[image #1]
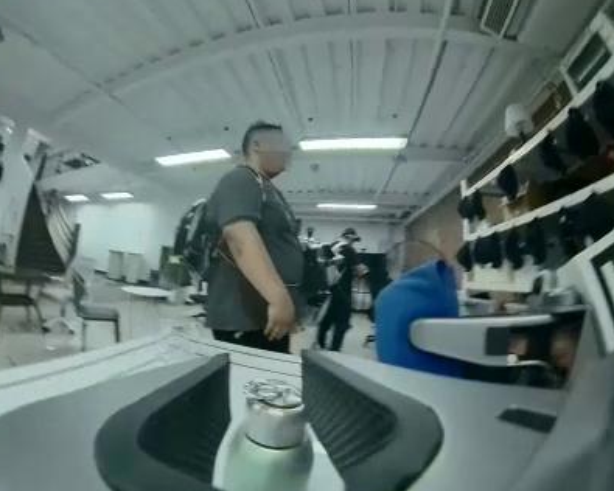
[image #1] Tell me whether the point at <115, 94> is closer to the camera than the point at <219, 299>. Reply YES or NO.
NO
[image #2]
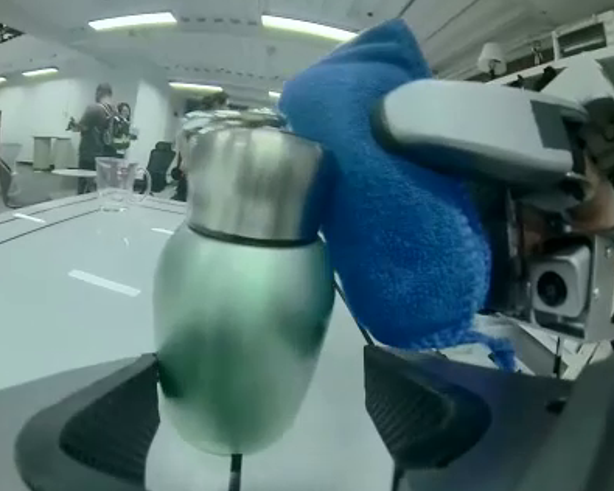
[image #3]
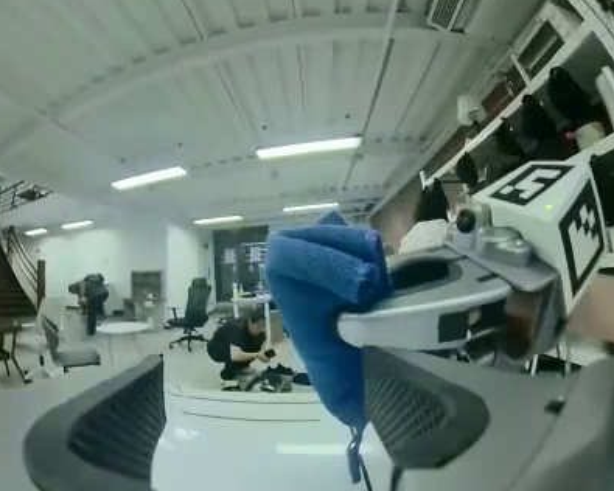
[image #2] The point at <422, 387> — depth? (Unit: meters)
0.09 m
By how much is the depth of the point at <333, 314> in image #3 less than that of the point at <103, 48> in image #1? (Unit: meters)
1.07 m
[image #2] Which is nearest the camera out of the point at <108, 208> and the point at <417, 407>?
the point at <417, 407>
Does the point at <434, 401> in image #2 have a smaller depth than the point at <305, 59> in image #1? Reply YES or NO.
YES
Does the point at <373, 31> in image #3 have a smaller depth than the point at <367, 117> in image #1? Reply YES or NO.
YES
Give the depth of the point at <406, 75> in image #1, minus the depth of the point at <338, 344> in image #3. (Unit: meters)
1.73 m
